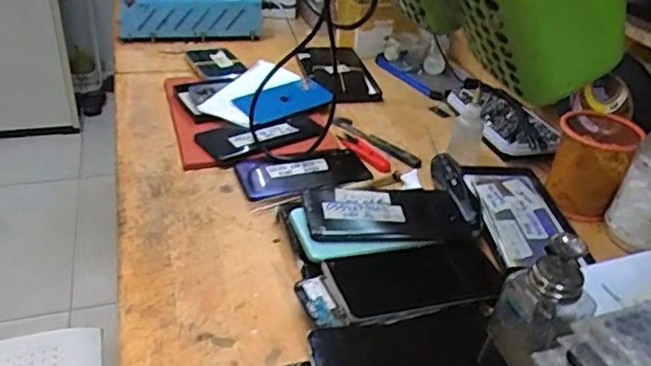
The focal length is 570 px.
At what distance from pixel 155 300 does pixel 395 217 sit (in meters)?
0.228

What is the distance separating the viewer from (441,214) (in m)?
0.550

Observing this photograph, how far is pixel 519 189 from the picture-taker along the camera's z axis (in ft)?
2.117

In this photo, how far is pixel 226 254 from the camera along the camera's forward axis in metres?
0.533

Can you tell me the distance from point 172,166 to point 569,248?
0.418 meters

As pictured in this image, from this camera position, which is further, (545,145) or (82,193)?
(82,193)

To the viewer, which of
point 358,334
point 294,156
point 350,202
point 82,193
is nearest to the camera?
point 358,334

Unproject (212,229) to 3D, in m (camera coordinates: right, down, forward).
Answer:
(-0.111, 0.045, 0.554)

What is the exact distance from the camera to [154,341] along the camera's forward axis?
0.445 meters

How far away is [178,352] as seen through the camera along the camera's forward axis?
0.439m

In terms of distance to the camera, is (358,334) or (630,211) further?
(630,211)

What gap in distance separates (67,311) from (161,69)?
771 millimetres

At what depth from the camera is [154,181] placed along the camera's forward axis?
60.4cm

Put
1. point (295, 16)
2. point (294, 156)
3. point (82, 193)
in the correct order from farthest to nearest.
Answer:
1. point (82, 193)
2. point (295, 16)
3. point (294, 156)

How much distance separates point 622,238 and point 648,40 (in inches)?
7.74

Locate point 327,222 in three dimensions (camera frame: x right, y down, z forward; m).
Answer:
(0.002, 0.036, 0.518)

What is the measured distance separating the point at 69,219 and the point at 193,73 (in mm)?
940

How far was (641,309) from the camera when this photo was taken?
35.3 cm

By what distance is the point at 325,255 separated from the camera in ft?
1.636

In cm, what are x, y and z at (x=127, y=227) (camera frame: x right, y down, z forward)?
(-19.0, 4.2, 54.3)

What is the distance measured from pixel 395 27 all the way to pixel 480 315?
53.9 centimetres

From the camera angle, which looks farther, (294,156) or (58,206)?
(58,206)

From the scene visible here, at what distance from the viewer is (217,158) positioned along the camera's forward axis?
64.6 cm
